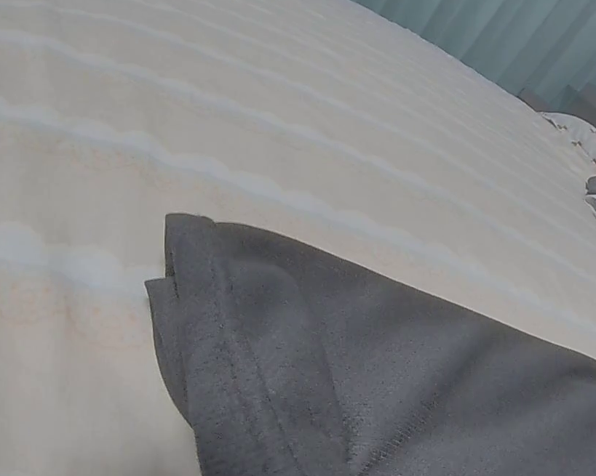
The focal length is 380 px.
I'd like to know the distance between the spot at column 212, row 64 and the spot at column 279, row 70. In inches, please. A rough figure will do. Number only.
3

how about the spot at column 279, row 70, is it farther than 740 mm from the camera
No.

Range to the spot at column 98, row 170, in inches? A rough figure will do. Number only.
6

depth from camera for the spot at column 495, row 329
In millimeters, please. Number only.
175

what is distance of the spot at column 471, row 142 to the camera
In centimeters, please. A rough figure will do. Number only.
44

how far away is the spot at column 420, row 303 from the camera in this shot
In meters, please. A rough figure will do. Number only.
0.16

